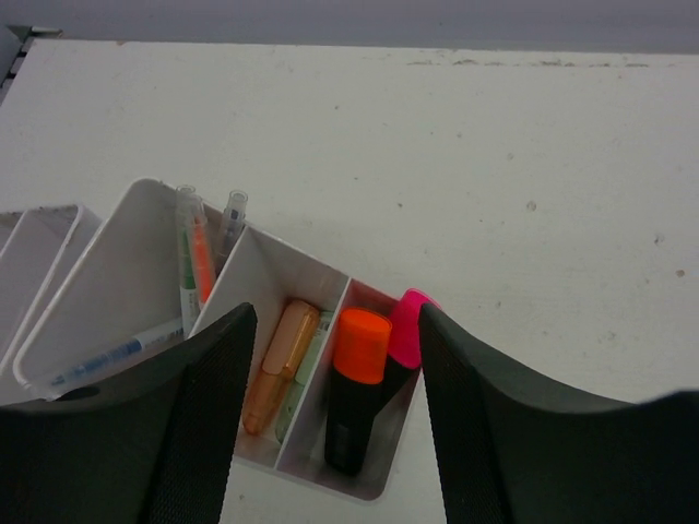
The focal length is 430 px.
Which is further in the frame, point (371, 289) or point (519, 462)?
point (371, 289)

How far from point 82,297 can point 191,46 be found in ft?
1.064

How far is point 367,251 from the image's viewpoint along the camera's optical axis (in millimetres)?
310

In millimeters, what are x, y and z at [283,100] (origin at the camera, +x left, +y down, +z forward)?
(64, -143, 371)

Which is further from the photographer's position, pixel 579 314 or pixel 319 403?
pixel 579 314

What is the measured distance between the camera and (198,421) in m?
0.096

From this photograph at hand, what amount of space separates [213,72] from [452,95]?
21.8 cm

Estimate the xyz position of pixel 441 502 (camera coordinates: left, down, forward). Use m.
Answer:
(-0.050, 0.138, 0.246)

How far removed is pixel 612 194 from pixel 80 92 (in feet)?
1.526

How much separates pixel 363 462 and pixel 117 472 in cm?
16.5

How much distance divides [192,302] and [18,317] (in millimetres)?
86

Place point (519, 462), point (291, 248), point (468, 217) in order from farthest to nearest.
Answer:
point (468, 217) > point (291, 248) > point (519, 462)

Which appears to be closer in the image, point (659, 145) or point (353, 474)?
point (353, 474)

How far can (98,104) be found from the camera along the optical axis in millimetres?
382

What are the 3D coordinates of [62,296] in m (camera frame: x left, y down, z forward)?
(0.115, 0.012, 0.164)

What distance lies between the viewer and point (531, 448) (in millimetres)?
65

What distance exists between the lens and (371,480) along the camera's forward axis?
0.652 feet

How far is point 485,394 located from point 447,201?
0.834 feet

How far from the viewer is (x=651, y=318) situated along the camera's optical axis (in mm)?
280

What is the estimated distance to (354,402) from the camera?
0.215 m

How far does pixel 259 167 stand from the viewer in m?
0.344

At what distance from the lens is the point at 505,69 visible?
0.370m

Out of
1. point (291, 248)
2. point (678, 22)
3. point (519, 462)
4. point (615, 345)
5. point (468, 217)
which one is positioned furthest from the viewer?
point (678, 22)
